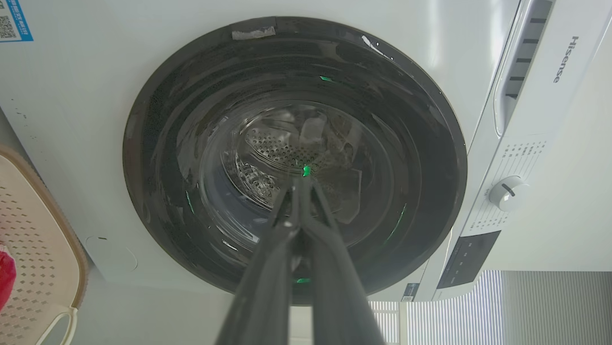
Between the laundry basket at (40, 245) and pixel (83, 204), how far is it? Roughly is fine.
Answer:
13 centimetres
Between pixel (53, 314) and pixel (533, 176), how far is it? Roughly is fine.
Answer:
79 centimetres
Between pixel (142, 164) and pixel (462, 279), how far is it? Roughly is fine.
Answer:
66 centimetres
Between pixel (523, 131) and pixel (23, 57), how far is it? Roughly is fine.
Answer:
72 centimetres
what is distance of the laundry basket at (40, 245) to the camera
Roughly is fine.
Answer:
41 centimetres
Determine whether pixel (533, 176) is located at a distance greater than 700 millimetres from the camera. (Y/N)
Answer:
N
